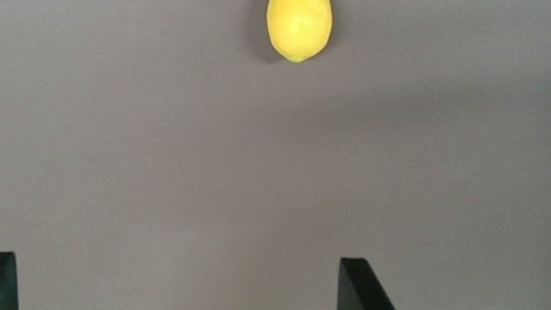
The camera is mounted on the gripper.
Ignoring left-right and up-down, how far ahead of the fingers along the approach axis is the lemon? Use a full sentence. Along the gripper's pointing direction, the lemon lies ahead of the fingertips by 0.380 metres.
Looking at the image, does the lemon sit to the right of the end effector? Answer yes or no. yes
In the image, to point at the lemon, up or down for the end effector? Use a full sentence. Going by the hand-eye camera, the hand must shift toward the lemon up.
